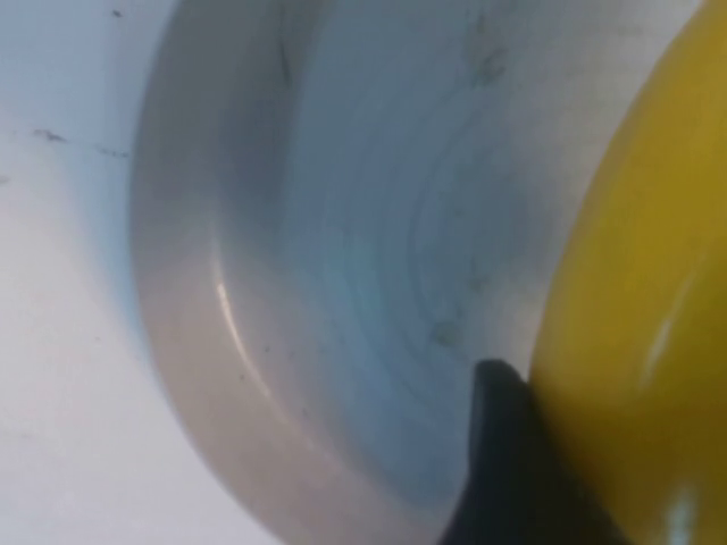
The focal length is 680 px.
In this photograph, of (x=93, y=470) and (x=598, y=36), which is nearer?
(x=598, y=36)

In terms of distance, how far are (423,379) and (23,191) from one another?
9.8 cm

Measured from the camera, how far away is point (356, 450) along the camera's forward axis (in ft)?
0.540

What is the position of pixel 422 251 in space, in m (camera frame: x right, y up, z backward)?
(0.015, 0.006, -0.147)

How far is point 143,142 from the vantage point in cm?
14.3

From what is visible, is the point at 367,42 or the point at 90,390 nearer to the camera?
the point at 367,42

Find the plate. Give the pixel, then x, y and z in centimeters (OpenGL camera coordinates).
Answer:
[341,227], at (-0.3, 1.1, -14.4)

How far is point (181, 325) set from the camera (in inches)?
6.08

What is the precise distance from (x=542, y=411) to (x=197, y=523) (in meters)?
0.115

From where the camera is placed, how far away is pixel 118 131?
0.144 meters

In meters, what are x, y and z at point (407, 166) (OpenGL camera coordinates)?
(0.011, 0.023, -0.139)

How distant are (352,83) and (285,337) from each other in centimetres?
5.8

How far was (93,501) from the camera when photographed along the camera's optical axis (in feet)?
0.586

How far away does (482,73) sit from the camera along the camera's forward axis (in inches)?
5.17

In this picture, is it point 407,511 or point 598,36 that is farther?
point 407,511

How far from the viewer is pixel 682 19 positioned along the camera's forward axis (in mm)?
129

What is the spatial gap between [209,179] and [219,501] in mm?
87

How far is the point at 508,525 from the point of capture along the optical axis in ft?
0.221
